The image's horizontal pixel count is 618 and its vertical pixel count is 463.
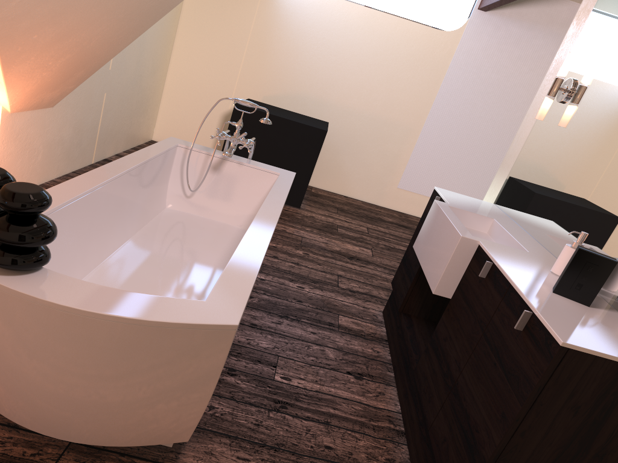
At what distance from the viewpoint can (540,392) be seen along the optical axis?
4.62 ft

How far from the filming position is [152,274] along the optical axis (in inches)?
91.1

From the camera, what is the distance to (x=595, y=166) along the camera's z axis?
2164 millimetres

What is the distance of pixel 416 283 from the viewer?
113 inches

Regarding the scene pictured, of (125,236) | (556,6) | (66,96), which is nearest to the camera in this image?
(125,236)

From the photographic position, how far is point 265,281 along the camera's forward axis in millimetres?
3308

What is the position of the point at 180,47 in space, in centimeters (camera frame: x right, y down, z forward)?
(-137, -219, 571)

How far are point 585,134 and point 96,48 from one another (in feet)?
8.59

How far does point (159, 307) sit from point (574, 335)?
1075 millimetres

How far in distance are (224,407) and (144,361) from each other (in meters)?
0.83

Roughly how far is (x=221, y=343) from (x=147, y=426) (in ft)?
1.39

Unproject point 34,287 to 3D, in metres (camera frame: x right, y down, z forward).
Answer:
(-0.64, 0.08, 1.25)

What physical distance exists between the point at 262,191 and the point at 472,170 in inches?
140

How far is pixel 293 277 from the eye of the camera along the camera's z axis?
350 centimetres

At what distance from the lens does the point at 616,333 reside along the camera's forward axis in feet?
4.98

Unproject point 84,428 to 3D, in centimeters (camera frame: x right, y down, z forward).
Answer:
(-65, 51, 155)

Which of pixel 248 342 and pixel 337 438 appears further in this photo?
pixel 248 342

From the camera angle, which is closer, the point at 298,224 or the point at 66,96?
the point at 66,96

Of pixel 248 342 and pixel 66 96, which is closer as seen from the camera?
pixel 248 342

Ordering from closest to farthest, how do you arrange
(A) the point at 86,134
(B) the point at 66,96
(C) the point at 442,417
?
1. (C) the point at 442,417
2. (B) the point at 66,96
3. (A) the point at 86,134

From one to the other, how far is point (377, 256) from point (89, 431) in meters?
3.14

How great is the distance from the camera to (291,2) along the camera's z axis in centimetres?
552

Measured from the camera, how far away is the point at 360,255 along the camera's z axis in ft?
14.1
